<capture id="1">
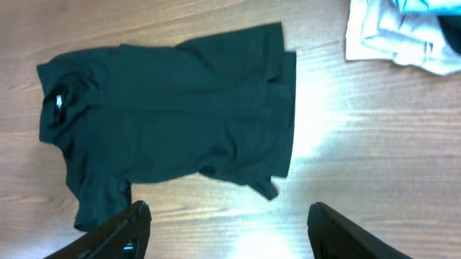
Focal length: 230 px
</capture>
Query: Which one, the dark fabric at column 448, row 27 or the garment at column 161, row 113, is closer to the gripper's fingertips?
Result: the dark fabric
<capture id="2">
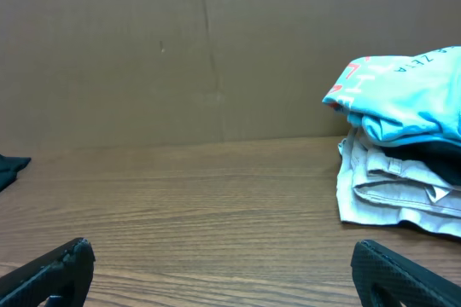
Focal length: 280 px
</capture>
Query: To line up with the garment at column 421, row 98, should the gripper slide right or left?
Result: right
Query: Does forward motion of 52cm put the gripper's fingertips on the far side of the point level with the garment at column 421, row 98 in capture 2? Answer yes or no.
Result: yes
